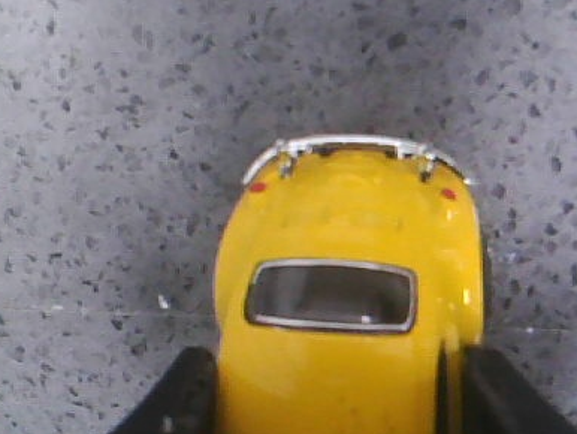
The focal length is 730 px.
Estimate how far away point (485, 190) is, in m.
0.132
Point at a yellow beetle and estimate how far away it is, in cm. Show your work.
Position in the image: (349, 285)
Edge pixels: (218, 377), (459, 377)
Size in the image = 459 - 218 = 241 px
True size ≈ 3.4 cm
Distance from the camera = focal length · true size / size in the image = 730 · 3.4 / 241 = 10.3 cm
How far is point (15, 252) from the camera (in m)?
0.158
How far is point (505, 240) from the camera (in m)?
0.132
